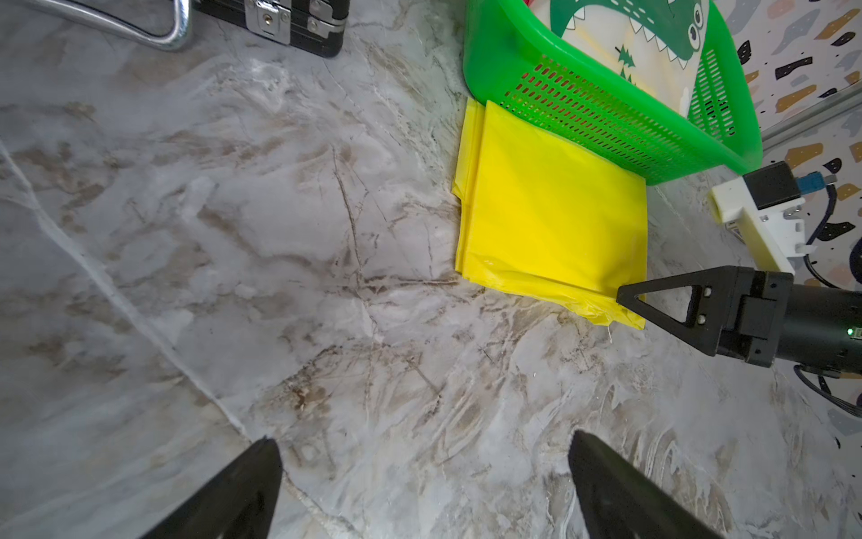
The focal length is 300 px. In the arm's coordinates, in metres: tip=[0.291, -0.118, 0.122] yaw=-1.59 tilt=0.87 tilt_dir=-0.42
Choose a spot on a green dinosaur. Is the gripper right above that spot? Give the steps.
Green dinosaur: at (671, 21)
Where the gripper would land: (352, 416)
Error right in the image ~ 0.259 m
Error up in the image ~ 0.330 m
Image right, in the arm's axes = (cos(yaw), sin(yaw)) = (cos(-1.59), sin(-1.59)) = (-0.019, -1.000)
Image up, in the arm's axes = (-sin(yaw), cos(yaw)) = (1.000, -0.019)
Move = error right * image right + error up * image up = 0.259 * (-0.019, -1.000) + 0.330 * (1.000, -0.019) = (0.325, -0.265) m
Goal = tip + move = (0.291, -0.118) + (0.325, -0.265) = (0.616, -0.383) m
Length of the move = sqrt(0.325**2 + (-0.265)**2) = 0.419 m
Lined up (within 0.02 m)? 0.419 >= 0.02, so no
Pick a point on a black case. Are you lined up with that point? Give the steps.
Black case: at (315, 19)
Where the gripper would land: (352, 416)
Error right in the image ~ -0.052 m
Error up in the image ~ 0.246 m
Image right, in the arm's axes = (cos(yaw), sin(yaw)) = (cos(-1.59), sin(-1.59)) = (-0.019, -1.000)
Image up, in the arm's axes = (-sin(yaw), cos(yaw)) = (1.000, -0.019)
Move = error right * image right + error up * image up = -0.052 * (-0.019, -1.000) + 0.246 * (1.000, -0.019) = (0.247, 0.047) m
Goal = tip + move = (0.291, -0.118) + (0.247, 0.047) = (0.538, -0.071) m
Length of the move = sqrt(0.247**2 + 0.047**2) = 0.251 m
Lined up (within 0.02 m)? 0.251 >= 0.02, so no
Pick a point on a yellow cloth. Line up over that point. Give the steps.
Yellow cloth: at (552, 240)
Where the gripper would land: (352, 416)
Error right in the image ~ 0.170 m
Error up in the image ~ 0.135 m
Image right, in the arm's axes = (cos(yaw), sin(yaw)) = (cos(-1.59), sin(-1.59)) = (-0.019, -1.000)
Image up, in the arm's axes = (-sin(yaw), cos(yaw)) = (1.000, -0.019)
Move = error right * image right + error up * image up = 0.170 * (-0.019, -1.000) + 0.135 * (1.000, -0.019) = (0.132, -0.173) m
Goal = tip + move = (0.291, -0.118) + (0.132, -0.173) = (0.423, -0.291) m
Length of the move = sqrt(0.132**2 + (-0.173)**2) = 0.218 m
Already lined up (within 0.02 m)? 0.218 >= 0.02, so no
